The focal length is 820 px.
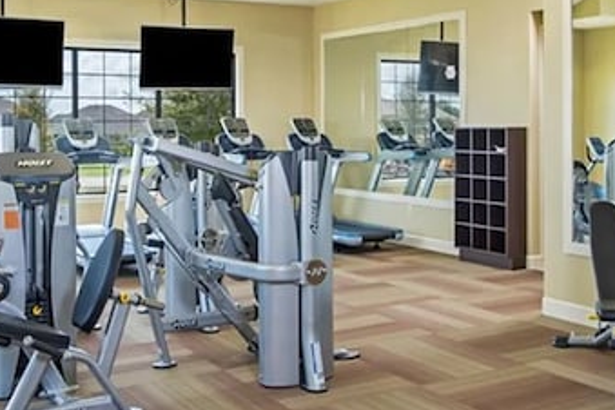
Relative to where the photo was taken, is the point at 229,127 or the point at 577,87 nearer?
the point at 577,87

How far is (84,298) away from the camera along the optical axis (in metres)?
4.10

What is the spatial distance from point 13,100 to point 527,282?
19.3 feet

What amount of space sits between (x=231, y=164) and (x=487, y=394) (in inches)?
74.5

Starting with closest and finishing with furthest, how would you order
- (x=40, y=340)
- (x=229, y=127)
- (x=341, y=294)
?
(x=40, y=340), (x=341, y=294), (x=229, y=127)

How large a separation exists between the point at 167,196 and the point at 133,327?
965 mm

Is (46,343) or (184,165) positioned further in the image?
(184,165)

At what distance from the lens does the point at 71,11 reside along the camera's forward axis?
369 inches

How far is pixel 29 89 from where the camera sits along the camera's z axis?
30.3ft

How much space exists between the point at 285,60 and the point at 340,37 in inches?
32.5

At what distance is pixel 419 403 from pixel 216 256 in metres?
1.41

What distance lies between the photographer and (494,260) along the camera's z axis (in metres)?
8.29

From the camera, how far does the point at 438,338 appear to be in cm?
569

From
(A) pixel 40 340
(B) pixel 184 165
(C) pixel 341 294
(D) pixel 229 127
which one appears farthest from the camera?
(D) pixel 229 127

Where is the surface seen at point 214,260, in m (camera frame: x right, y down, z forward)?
(-0.55, 0.32, 4.83)

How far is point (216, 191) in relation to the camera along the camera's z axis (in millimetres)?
5847

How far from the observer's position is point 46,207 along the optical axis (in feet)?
13.4

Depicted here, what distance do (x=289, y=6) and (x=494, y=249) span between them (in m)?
4.47

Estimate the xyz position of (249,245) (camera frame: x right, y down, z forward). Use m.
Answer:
(-0.41, 0.28, 5.70)

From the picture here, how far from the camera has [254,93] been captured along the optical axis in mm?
10644

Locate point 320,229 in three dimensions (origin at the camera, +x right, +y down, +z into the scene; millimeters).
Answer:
(67, 134, 4651)

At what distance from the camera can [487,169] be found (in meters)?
8.38

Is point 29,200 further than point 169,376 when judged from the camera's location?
No
